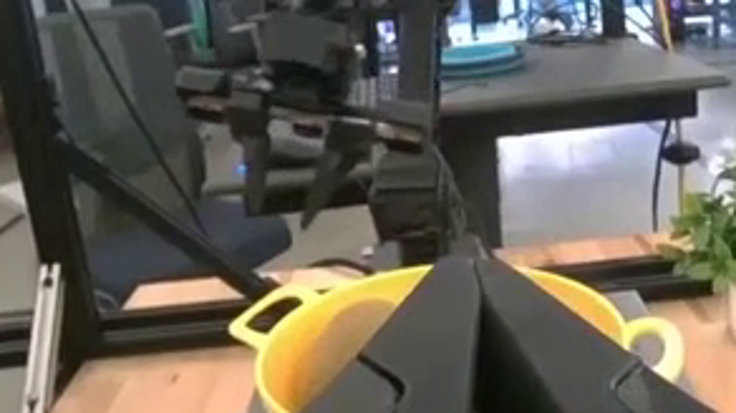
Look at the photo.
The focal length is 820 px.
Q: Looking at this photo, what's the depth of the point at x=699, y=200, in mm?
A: About 704 millimeters
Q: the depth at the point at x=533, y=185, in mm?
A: About 3726 millimeters
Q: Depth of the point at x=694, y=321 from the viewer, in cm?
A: About 78 centimeters
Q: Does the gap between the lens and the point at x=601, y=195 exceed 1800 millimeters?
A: Yes
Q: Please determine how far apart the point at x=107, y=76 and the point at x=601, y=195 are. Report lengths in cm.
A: About 218 centimeters
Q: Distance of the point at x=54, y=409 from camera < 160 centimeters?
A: Yes
